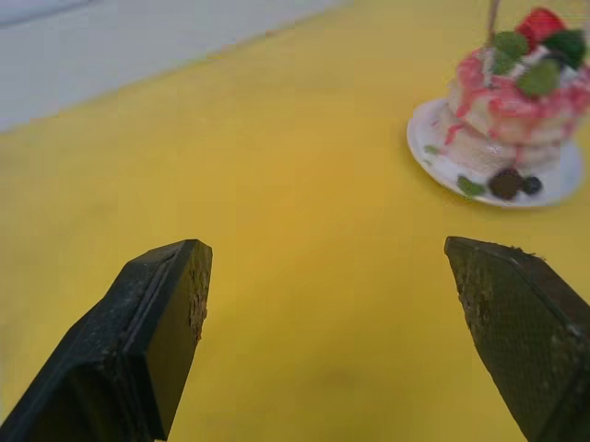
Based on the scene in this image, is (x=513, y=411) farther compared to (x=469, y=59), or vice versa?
(x=469, y=59)

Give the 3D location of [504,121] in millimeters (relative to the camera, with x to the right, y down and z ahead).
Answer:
(125, -59, 216)

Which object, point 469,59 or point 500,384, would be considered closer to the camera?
point 500,384

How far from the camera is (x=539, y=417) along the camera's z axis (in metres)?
0.065

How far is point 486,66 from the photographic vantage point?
0.227 metres

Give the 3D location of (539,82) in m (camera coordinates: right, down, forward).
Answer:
(0.138, -0.077, 0.203)

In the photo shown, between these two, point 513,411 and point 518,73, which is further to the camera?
point 518,73

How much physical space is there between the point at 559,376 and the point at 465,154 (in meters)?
0.206

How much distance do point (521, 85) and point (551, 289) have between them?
18.7cm

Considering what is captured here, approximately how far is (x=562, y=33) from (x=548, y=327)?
0.771ft

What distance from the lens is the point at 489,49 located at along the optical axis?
231 millimetres

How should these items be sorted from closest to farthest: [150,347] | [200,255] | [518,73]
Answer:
[150,347] < [200,255] < [518,73]

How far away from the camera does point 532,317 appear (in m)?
0.067

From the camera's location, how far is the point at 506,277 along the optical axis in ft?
0.248

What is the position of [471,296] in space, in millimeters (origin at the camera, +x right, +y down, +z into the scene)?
(43, 19, 89)

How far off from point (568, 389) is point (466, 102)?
8.39 inches

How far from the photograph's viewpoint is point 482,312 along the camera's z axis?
0.084 metres

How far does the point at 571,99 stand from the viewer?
20.1 cm

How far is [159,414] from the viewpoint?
0.203 feet

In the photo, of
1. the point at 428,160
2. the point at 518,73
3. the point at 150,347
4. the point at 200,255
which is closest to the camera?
the point at 150,347

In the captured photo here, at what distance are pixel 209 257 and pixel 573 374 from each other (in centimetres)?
8.5

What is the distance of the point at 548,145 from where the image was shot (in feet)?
0.702

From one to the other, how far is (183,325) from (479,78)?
23.5 centimetres
